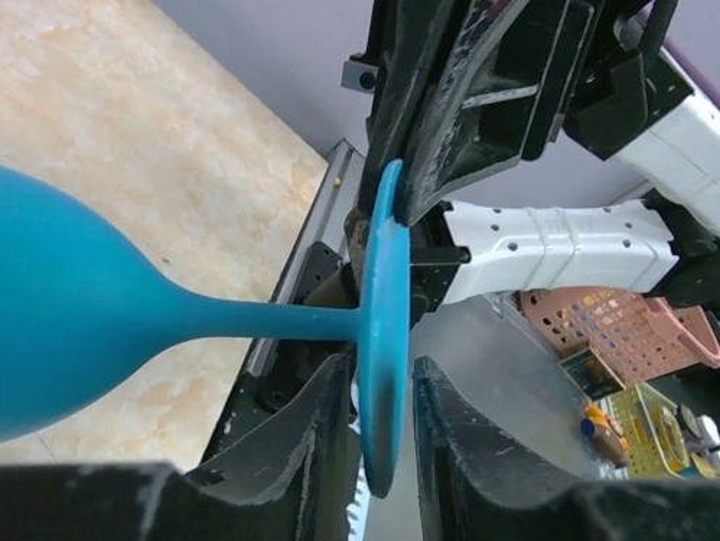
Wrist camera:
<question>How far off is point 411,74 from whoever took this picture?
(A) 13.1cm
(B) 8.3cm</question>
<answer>(A)</answer>
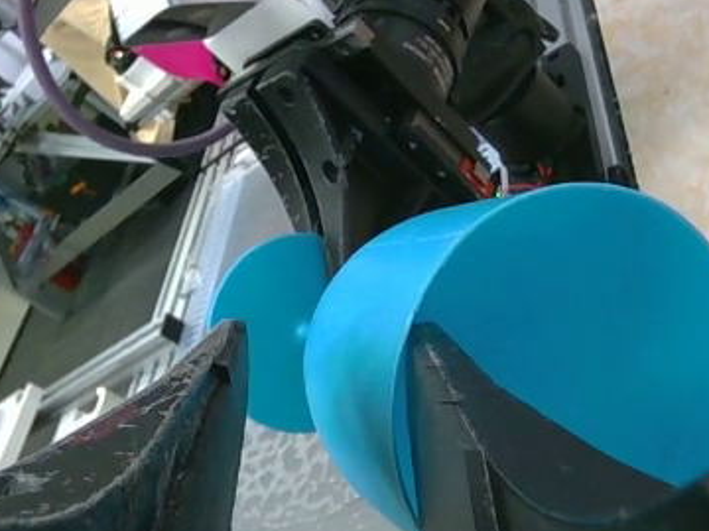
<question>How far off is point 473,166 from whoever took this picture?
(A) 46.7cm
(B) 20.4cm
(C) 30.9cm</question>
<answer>(C)</answer>
